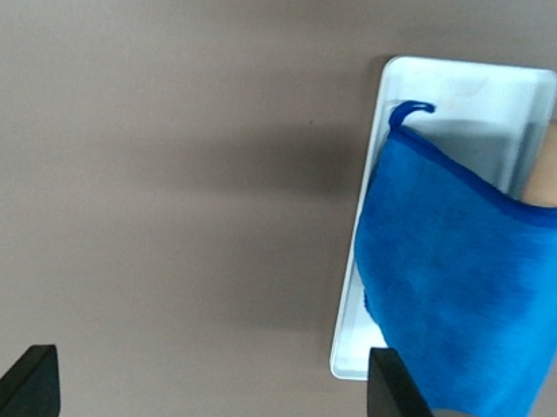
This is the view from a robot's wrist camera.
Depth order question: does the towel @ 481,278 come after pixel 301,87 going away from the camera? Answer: no
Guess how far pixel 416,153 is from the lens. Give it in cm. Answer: 28.2
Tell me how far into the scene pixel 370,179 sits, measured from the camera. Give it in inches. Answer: 13.3
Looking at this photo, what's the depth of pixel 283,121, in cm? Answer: 33.2
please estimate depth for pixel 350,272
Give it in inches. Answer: 14.8
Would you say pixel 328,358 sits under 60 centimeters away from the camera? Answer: yes
